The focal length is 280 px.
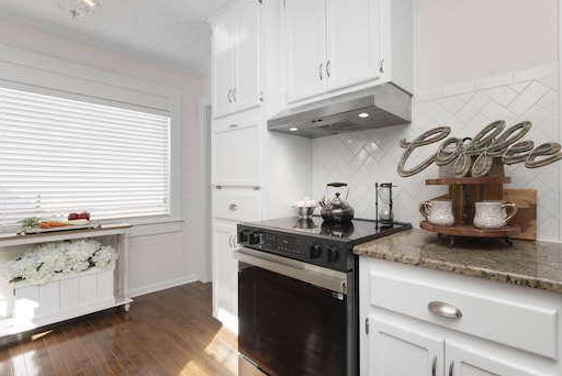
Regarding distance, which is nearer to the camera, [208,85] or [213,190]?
[213,190]

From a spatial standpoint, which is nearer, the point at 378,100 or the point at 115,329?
the point at 378,100

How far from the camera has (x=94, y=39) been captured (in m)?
2.99

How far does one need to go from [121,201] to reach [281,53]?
94.1 inches

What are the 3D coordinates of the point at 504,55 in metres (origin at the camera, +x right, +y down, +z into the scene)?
(1.15, -0.68, 1.36)

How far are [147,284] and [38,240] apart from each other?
122 cm

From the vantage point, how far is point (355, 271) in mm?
1227

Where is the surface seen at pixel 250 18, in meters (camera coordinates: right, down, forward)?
(-0.21, -1.26, 2.14)

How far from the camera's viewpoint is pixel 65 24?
9.08 feet

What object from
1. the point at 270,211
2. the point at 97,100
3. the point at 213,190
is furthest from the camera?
the point at 97,100

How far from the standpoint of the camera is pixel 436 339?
0.97 meters

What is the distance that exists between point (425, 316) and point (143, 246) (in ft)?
10.5

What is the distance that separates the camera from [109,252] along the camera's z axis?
2914 millimetres

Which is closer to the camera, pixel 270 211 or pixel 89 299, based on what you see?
pixel 270 211

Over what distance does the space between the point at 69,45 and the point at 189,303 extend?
2.84 metres

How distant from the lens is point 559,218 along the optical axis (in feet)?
3.88

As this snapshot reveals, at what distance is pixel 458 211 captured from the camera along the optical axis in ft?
4.63

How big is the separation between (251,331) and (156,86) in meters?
2.97

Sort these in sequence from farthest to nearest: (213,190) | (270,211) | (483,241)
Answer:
1. (213,190)
2. (270,211)
3. (483,241)

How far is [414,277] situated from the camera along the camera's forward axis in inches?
40.6

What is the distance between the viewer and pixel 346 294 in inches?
47.2

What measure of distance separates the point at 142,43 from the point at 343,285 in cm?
313

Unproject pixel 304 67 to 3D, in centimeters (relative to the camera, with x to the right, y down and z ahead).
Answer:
(17, -81, 190)
